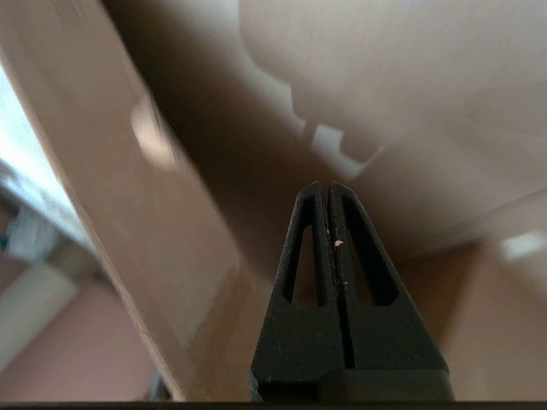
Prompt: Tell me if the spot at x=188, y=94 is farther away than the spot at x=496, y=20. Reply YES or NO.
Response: YES

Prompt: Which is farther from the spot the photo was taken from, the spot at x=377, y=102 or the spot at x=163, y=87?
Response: the spot at x=163, y=87

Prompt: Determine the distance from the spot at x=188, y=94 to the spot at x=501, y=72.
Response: ~18.0 centimetres

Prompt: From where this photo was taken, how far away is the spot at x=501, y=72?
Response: ~12.0 centimetres

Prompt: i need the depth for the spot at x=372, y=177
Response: ~19.6 centimetres

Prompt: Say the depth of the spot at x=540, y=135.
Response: ~12.7 centimetres

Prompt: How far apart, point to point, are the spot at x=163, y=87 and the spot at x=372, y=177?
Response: ~15.3 centimetres

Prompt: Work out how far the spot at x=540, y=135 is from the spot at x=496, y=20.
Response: ~4.5 centimetres

